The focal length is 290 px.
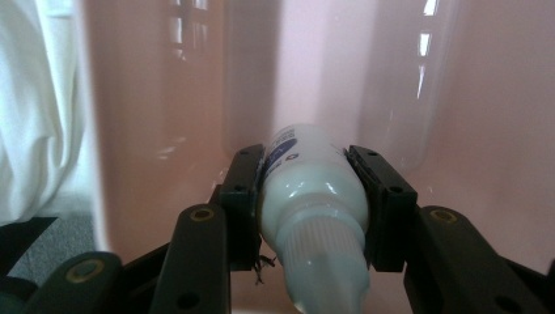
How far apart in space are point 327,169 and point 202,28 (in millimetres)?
135

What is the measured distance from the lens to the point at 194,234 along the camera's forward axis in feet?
0.212

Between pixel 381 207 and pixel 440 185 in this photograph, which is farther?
pixel 440 185

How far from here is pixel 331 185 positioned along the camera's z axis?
7.6 cm

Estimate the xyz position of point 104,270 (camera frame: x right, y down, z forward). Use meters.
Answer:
(-0.035, 0.023, 0.056)

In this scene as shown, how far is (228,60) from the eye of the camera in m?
0.187

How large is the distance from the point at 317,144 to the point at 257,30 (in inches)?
4.76

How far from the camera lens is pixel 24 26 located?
191 mm

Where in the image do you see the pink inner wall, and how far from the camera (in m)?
(473, 110), 0.168 m

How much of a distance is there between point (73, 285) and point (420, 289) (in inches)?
2.92

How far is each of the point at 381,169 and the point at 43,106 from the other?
0.791ft

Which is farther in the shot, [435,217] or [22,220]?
[22,220]

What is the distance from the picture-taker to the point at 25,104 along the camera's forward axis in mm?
202

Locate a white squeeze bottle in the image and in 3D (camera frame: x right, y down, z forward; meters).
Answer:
(310, 190), at (0.009, 0.009, 0.076)

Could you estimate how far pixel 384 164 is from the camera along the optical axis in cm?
9.1

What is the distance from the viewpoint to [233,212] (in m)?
0.077

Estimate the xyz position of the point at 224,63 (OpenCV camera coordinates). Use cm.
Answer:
(-3.5, -6.2, 18.8)

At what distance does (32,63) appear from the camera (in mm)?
198

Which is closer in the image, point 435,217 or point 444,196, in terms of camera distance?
point 435,217
